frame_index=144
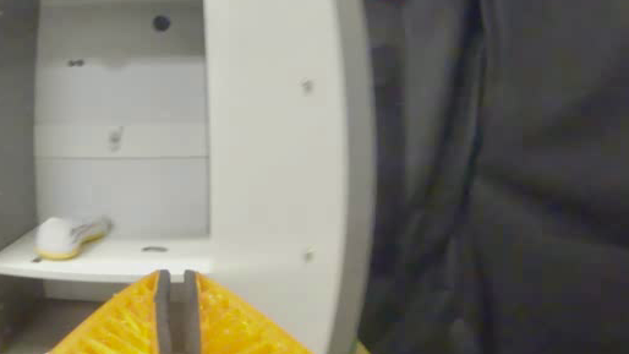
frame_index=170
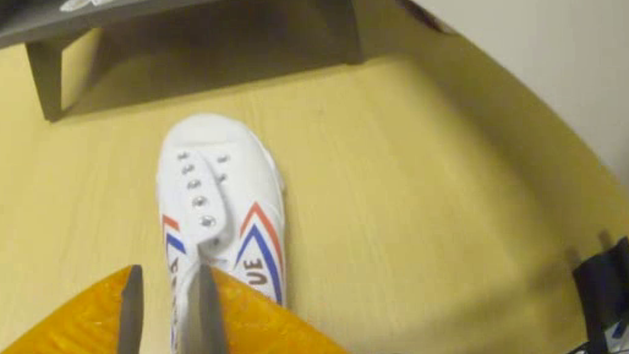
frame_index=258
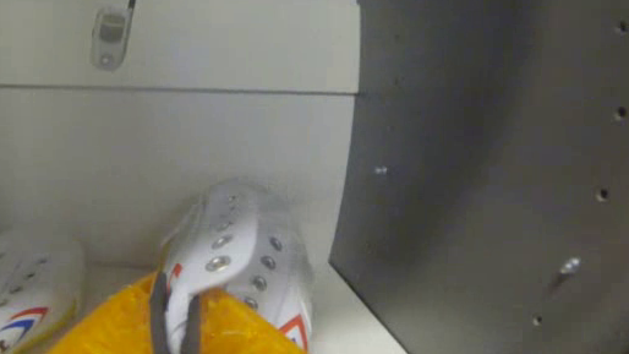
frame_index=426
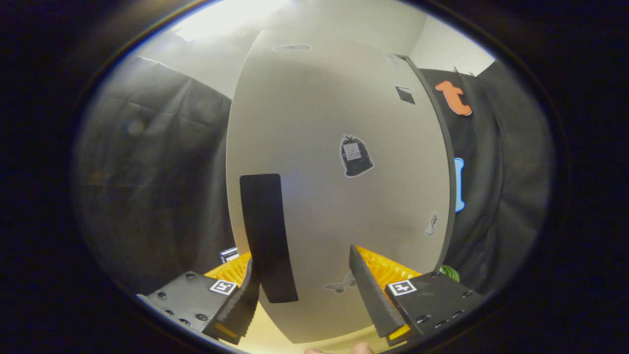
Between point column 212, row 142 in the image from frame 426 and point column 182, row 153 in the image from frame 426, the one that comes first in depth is point column 182, row 153 in the image from frame 426.
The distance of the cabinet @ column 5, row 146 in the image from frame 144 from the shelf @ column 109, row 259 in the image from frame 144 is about twenty-seven centimetres.
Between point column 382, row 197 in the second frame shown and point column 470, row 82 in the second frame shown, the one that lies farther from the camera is point column 470, row 82 in the second frame shown.
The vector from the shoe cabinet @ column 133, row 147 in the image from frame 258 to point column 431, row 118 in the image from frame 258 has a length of nineteen centimetres.
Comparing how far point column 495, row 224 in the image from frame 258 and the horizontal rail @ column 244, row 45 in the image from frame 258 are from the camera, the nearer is point column 495, row 224 in the image from frame 258.
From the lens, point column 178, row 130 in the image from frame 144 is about seventy-five centimetres away.
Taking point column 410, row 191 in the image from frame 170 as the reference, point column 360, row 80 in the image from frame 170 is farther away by nine centimetres.
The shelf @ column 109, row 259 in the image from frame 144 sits fifty-four centimetres from the camera.
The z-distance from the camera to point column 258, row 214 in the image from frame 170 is twenty-two centimetres.
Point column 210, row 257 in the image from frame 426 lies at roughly sixty centimetres from the camera.
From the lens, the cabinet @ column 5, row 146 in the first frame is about fifty centimetres away.
